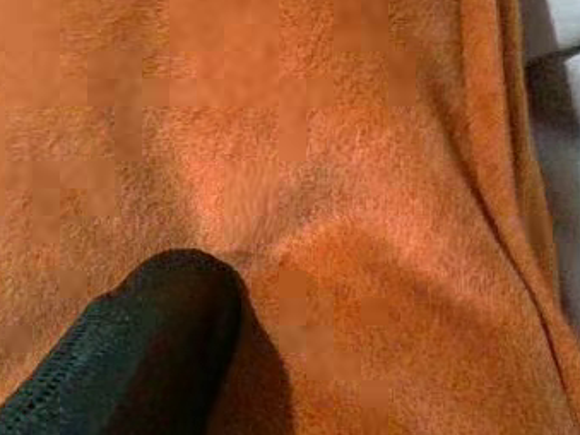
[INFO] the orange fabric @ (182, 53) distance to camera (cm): 11.6
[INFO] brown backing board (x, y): Not in frame
